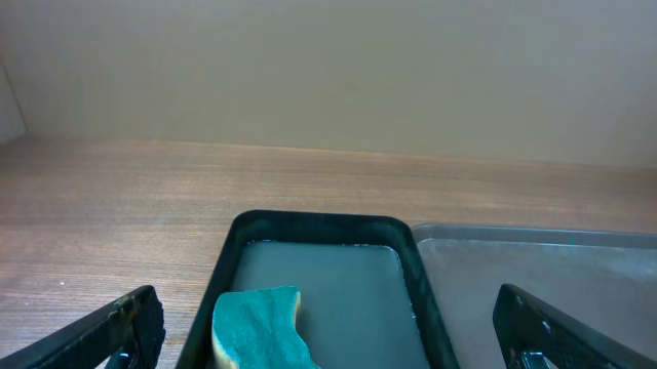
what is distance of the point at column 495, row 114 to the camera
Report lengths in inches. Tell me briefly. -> Looking through the camera, the point at column 495, row 114 is about 23.6 in away.
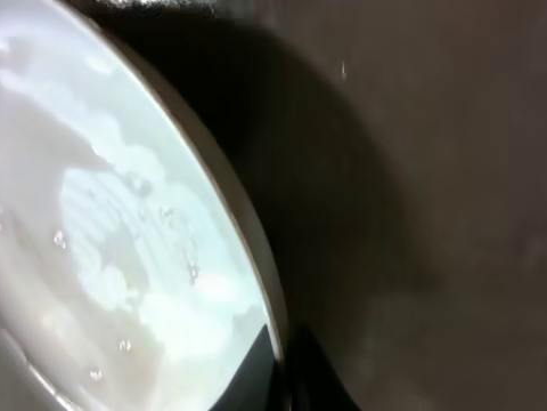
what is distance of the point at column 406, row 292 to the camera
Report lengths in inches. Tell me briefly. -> Looking through the camera, the point at column 406, row 292 is about 4.0 in away.
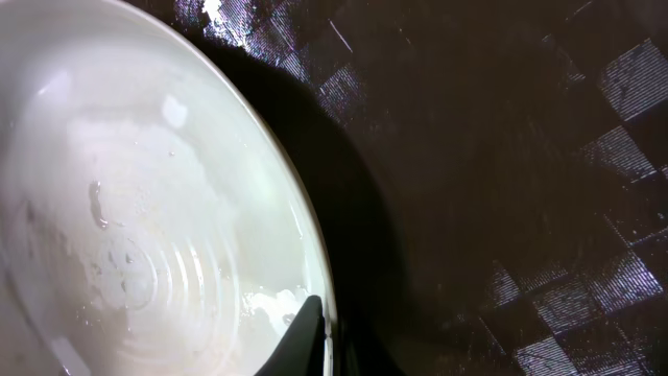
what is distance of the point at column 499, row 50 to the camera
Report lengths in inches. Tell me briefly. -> Looking through the camera, the point at column 499, row 50 is about 3.1 in away.
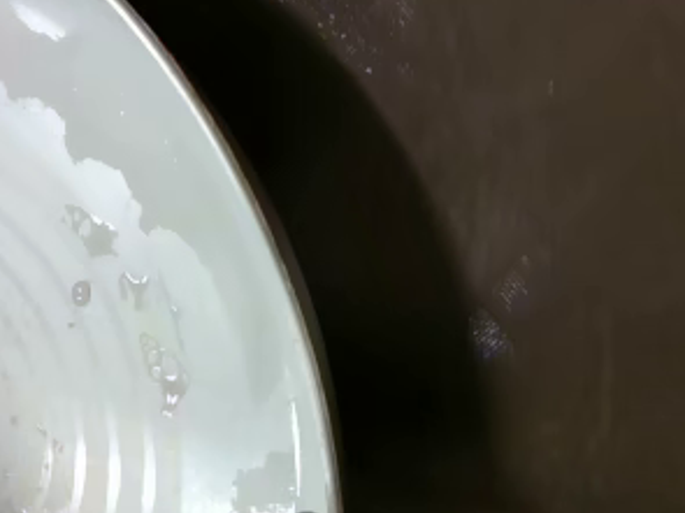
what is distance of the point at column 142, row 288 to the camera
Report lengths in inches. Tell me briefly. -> Looking through the camera, the point at column 142, row 288 is about 4.3 in away.
